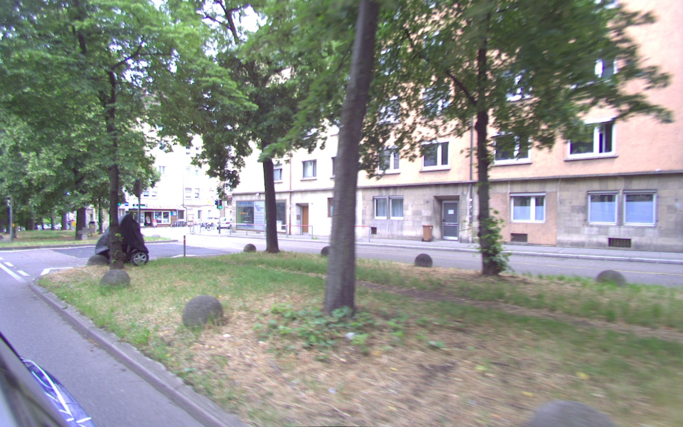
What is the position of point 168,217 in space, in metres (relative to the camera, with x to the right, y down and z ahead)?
(-25.32, 0.79, 53.41)

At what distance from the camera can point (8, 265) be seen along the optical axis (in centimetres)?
1142

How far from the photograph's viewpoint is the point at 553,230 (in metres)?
15.6

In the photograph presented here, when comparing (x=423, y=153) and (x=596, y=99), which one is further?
(x=423, y=153)

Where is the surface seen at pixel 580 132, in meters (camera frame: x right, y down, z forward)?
(3.79, -1.20, 5.51)

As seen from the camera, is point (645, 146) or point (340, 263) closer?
point (340, 263)

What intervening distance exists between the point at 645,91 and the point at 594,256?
36.8ft

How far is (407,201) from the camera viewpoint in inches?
808

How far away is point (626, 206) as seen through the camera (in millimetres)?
14044

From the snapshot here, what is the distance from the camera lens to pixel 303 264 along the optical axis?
8789mm

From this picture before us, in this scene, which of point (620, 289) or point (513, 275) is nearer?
point (620, 289)

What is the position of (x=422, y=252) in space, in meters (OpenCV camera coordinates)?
(3.65, 1.65, 14.95)

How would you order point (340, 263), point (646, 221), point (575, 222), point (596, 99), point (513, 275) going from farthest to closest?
1. point (575, 222)
2. point (646, 221)
3. point (340, 263)
4. point (513, 275)
5. point (596, 99)

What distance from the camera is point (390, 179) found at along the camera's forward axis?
2131 centimetres

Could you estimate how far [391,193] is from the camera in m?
21.3

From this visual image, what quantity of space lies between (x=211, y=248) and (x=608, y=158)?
58.7 ft

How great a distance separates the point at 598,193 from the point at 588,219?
1116mm

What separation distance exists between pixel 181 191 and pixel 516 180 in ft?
165

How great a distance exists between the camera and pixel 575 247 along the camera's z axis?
15.0 m

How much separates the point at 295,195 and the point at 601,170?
1873 centimetres

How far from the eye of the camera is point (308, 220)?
88.8ft

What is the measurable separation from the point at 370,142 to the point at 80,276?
23.8ft

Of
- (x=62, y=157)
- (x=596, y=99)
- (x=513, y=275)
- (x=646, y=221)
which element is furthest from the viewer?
(x=62, y=157)
